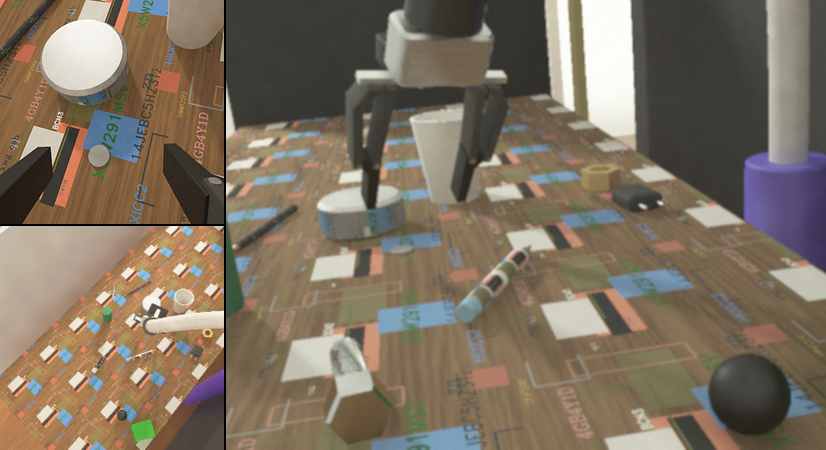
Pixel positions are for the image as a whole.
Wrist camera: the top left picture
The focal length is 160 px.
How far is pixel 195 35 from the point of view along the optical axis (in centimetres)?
15.5

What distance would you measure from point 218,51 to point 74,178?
0.202 m

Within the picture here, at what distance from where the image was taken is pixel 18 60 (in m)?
0.208

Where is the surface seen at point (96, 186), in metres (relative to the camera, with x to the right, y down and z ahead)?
(-0.013, 0.069, 0.153)

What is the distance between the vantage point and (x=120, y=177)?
0.152 meters

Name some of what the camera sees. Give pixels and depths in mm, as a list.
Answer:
- coin [99, 155]: 159 mm
- pen [16, 37]: 209 mm
- can [86, 62]: 152 mm

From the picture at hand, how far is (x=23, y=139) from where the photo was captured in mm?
177

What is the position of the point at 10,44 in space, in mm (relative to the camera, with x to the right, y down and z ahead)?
(-122, -82, 208)

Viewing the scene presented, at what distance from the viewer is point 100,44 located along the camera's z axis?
15.5cm

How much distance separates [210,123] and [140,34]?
129 mm

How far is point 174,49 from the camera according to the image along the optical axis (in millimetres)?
182

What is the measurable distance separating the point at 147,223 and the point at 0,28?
287 millimetres

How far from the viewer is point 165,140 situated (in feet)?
0.509

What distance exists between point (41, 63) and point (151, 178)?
0.150 meters

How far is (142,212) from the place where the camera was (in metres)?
0.141
